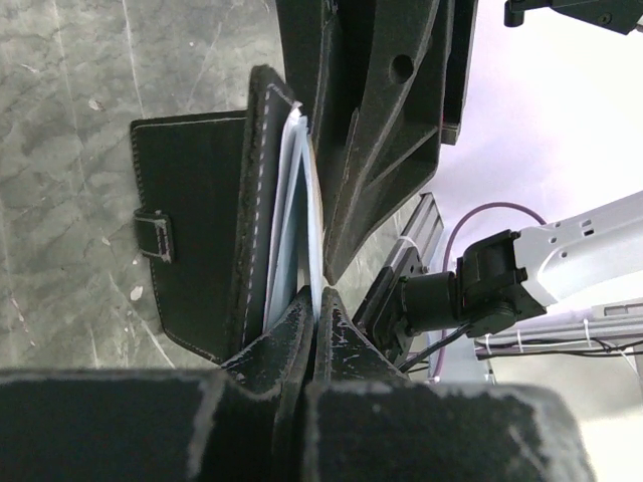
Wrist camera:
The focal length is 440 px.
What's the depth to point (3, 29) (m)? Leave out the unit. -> 0.188
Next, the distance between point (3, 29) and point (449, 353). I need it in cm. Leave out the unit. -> 60.2
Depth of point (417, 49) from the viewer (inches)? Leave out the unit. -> 5.5
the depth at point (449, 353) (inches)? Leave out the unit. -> 24.7
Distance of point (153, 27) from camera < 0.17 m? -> no
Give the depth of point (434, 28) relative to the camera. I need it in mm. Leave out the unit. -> 152
